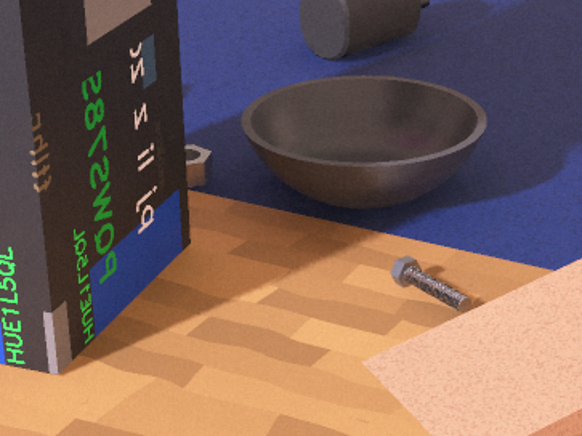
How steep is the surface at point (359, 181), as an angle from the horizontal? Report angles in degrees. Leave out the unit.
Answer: 62
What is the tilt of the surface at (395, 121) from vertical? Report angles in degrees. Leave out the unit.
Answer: 38
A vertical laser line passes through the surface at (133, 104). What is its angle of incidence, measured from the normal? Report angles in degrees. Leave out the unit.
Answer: 90
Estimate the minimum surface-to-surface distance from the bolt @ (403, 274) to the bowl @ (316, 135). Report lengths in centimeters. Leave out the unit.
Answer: 3.2
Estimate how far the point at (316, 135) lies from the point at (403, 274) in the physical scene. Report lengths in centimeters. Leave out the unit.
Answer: 9.9
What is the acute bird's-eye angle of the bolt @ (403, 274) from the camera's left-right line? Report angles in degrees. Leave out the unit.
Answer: 54
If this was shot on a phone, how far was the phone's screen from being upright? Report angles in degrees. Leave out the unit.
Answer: 25
